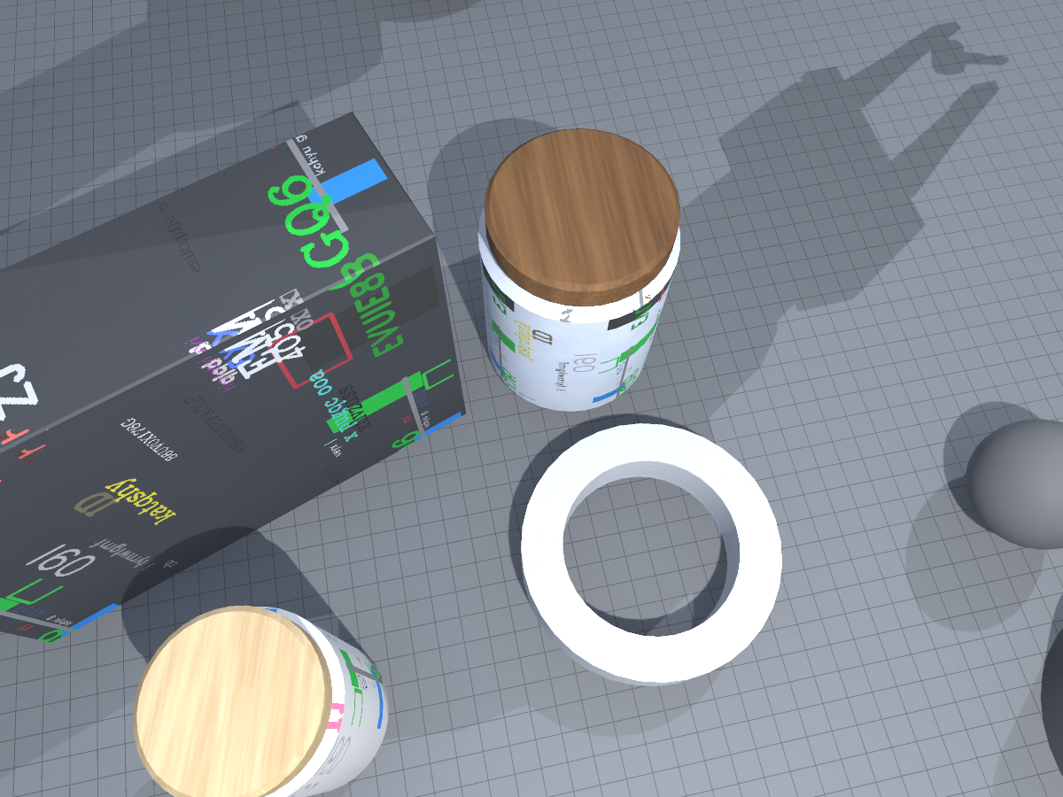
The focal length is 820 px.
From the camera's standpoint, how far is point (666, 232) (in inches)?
12.03

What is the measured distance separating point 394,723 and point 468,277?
0.219m

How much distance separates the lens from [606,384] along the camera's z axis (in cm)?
37.5

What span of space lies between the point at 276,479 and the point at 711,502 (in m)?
0.191

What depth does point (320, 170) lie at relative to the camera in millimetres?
269

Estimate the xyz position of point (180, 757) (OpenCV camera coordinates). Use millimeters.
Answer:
(-100, 102, 234)

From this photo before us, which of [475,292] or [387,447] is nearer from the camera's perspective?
[387,447]

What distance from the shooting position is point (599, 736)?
0.346m

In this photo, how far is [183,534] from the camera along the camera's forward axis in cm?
34.0

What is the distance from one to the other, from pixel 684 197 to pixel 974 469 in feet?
0.661

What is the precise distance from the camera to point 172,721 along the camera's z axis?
0.779 ft

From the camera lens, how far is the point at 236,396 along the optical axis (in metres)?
0.275

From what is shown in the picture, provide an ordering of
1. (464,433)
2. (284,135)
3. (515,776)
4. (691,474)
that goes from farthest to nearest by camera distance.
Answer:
1. (284,135)
2. (464,433)
3. (691,474)
4. (515,776)

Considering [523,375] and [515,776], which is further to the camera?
[523,375]

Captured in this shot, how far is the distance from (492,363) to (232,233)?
167 mm

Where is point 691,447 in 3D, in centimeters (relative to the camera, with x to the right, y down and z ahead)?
(7.2, 2.2, 37.0)

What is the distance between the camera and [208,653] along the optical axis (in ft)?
0.803

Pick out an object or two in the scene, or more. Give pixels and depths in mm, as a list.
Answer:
- box [211, 371]: 255 mm
